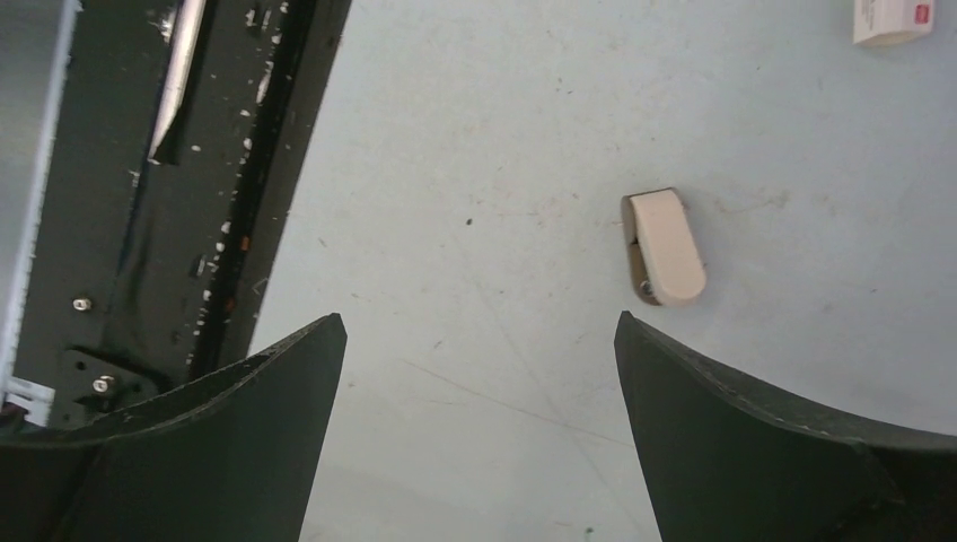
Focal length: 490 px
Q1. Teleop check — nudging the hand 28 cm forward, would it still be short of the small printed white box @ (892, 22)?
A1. Nope.

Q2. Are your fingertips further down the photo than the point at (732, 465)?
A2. Nope.

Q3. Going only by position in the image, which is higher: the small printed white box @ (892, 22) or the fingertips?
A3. The small printed white box @ (892, 22).

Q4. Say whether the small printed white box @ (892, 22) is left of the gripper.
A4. Nope.

